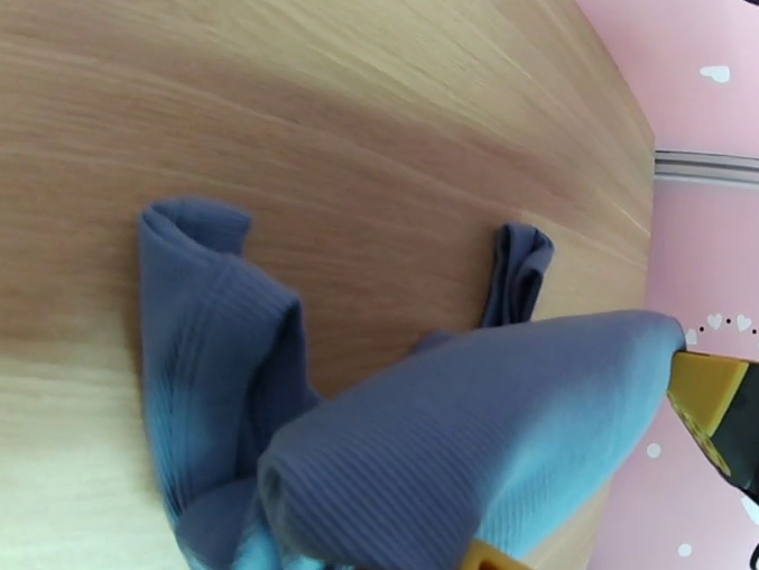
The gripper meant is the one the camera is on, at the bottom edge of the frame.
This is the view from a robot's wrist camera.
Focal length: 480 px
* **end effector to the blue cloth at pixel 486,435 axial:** 1.1 cm
